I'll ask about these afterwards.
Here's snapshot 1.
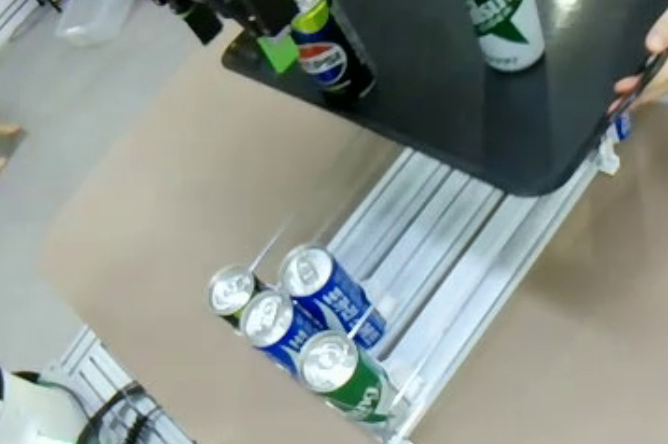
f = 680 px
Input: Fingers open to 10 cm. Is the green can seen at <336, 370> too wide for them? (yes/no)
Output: No.
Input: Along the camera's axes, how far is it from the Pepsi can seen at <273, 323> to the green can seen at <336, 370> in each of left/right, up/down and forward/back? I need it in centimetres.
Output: Right by 5.9 cm; down by 3.5 cm; back by 3.8 cm.
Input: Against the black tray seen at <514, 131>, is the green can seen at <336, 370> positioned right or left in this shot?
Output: Left.
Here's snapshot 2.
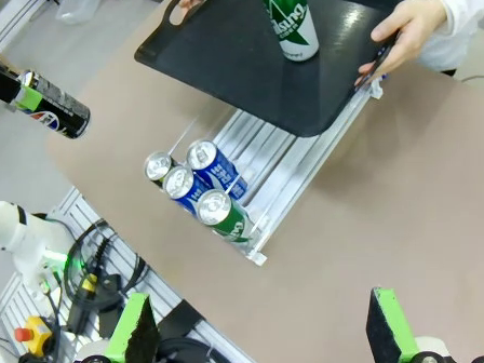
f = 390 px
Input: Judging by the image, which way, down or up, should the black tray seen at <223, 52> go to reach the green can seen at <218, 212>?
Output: Down.
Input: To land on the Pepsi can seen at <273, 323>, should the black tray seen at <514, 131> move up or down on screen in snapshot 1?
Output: Down.
